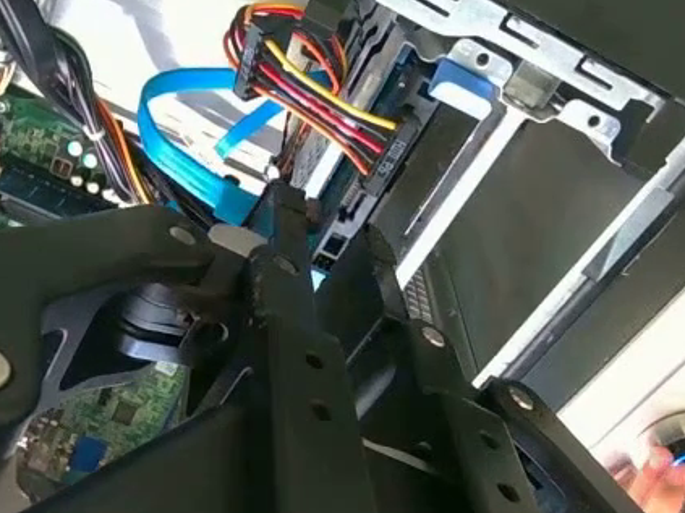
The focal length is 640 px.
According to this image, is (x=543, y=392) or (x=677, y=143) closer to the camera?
(x=677, y=143)

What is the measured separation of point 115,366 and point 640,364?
403 mm

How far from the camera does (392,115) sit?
0.614ft

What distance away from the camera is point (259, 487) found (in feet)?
0.240

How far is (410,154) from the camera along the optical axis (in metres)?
0.194

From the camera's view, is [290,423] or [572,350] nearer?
[290,423]

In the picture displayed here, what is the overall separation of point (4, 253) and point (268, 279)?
4.4 centimetres

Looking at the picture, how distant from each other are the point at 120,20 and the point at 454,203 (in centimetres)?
21.3

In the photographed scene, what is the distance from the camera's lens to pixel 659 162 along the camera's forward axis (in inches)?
6.96

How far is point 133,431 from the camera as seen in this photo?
0.438 metres

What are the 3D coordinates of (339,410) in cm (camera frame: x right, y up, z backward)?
(-0.1, -2.1, -8.7)

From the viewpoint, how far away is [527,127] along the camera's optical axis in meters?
0.322

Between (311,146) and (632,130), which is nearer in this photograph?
(632,130)

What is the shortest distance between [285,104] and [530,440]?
0.113 meters

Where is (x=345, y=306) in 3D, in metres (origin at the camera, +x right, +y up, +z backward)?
(0.001, -0.011, -0.147)

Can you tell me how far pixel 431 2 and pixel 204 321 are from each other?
0.096 m

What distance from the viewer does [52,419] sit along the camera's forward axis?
1.419ft

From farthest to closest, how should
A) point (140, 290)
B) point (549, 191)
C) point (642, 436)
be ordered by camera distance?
point (642, 436), point (549, 191), point (140, 290)

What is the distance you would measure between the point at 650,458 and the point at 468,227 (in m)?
0.229

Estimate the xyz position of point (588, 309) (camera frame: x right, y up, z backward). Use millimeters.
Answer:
(72, -16, -195)

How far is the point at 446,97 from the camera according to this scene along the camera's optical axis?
0.572 ft

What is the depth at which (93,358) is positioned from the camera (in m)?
0.100

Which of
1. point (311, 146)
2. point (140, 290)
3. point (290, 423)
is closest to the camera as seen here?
point (290, 423)
